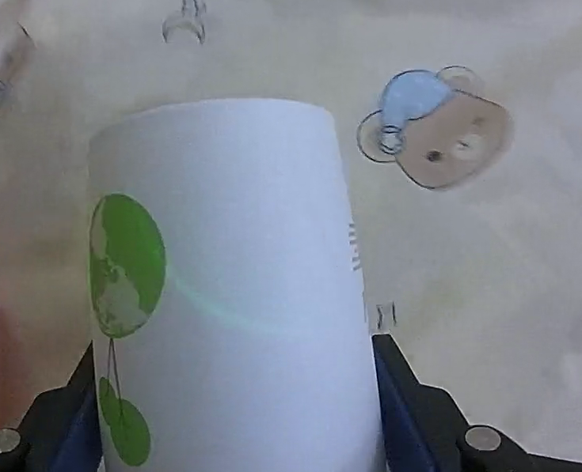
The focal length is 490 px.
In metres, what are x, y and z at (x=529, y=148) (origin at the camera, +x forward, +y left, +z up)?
(0.172, -0.094, 0.033)

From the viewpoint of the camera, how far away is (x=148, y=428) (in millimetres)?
80

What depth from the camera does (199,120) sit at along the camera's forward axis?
3.28 inches

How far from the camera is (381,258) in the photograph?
0.554ft

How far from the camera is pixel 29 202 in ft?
0.518

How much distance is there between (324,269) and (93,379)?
0.173ft

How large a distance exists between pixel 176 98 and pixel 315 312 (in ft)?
0.363

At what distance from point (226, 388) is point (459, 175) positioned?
12.6cm

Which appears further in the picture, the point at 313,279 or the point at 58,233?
the point at 58,233

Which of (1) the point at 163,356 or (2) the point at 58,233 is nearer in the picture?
(1) the point at 163,356

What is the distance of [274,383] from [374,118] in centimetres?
11.8

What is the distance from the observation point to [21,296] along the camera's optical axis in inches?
6.11

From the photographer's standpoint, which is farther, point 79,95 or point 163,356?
point 79,95

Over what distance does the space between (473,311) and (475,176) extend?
0.049 metres

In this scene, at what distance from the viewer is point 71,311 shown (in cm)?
15.8

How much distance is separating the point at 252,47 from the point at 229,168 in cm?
10.3

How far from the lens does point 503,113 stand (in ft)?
0.568

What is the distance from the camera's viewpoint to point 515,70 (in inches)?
6.90

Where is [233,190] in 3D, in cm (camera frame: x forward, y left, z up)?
(8.4, 1.0, 0.8)

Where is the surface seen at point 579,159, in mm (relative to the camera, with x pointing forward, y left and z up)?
(172, -119, 30)

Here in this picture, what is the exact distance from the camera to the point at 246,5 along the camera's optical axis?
0.170 meters
